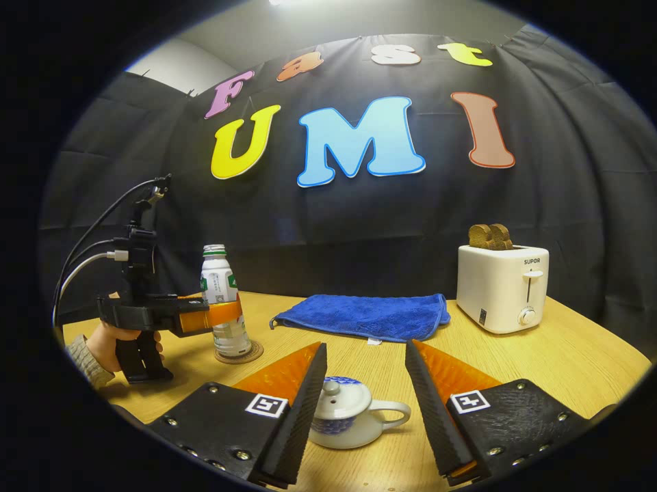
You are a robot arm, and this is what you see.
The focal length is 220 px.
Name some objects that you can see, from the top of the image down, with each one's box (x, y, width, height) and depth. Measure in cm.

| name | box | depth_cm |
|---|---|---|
| colorful letter | [451, 92, 64, 76] | 48.4 |
| colorful letter | [297, 96, 129, 91] | 52.9 |
| colorful letter | [211, 105, 70, 75] | 64.8 |
| white toaster | [456, 245, 93, 88] | 28.5 |
| blue towel | [270, 294, 180, 49] | 37.6 |

